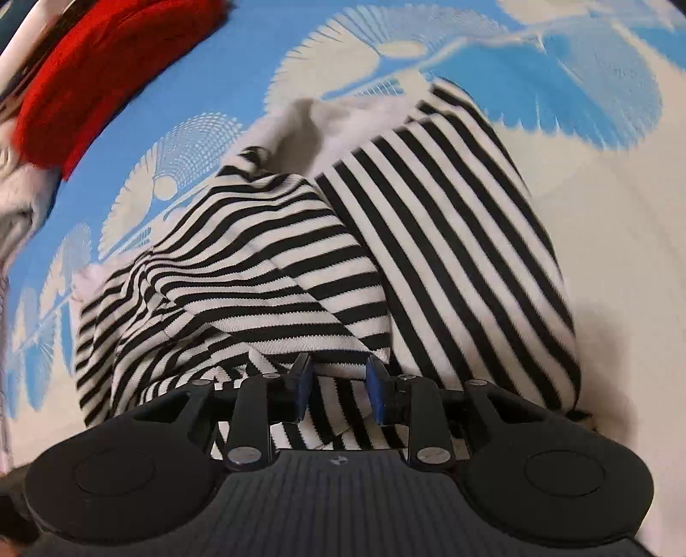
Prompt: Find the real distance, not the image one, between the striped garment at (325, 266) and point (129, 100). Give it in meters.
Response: Just about 0.727m.

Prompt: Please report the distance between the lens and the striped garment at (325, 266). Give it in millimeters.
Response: 178mm, roughly.

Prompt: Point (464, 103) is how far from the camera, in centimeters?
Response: Looks like 19.3cm.

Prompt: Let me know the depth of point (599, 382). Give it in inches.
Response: Estimated at 5.2in.

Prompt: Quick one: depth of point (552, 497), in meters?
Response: Point (552, 497) sits about 0.038m away.

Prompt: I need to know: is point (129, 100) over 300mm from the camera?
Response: yes

